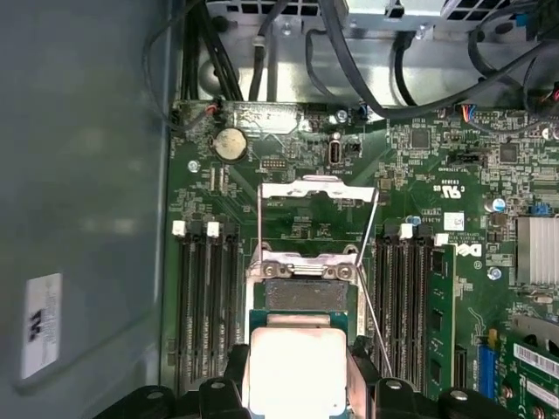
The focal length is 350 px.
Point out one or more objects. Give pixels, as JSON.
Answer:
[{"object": "open socket", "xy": [305, 292]}]

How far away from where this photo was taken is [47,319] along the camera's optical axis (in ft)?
0.369

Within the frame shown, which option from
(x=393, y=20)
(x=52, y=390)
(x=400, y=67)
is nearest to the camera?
(x=52, y=390)

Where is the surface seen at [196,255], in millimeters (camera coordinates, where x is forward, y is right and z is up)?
(217, -51, -26)

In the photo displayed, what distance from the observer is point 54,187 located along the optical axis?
114 mm

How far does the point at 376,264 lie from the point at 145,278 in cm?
14.0

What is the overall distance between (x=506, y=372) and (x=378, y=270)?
90 mm

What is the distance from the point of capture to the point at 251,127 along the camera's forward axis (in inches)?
8.87

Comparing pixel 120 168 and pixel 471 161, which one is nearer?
pixel 120 168

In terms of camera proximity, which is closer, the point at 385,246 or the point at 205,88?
the point at 385,246

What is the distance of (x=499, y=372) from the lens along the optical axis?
0.667 feet

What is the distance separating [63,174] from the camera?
11.8cm

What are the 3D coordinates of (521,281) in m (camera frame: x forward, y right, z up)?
(0.217, 0.154, -0.043)

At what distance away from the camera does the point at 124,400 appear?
0.323 feet

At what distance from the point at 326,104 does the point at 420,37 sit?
84 millimetres

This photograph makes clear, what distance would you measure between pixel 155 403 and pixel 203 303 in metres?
0.122

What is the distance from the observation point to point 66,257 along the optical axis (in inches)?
4.82

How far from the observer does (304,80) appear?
0.240 meters
